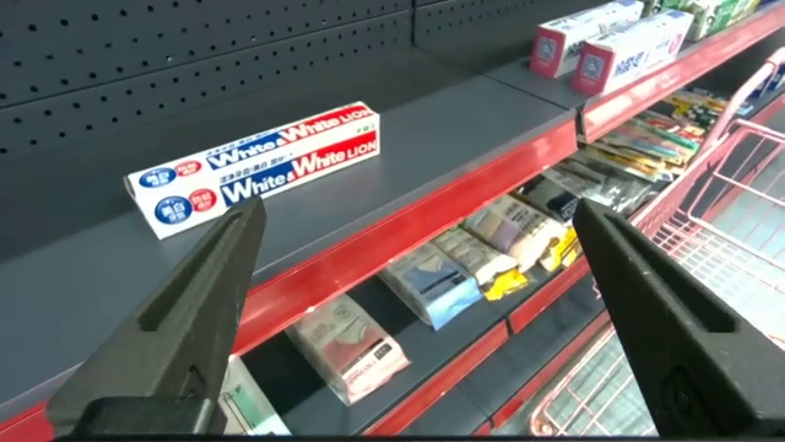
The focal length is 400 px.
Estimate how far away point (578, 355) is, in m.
1.067
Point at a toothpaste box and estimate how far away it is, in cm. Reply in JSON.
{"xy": [184, 192], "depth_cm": 28.9}
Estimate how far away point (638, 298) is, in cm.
9.7
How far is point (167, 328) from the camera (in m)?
0.079
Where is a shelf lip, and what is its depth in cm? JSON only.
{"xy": [317, 280], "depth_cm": 28.9}
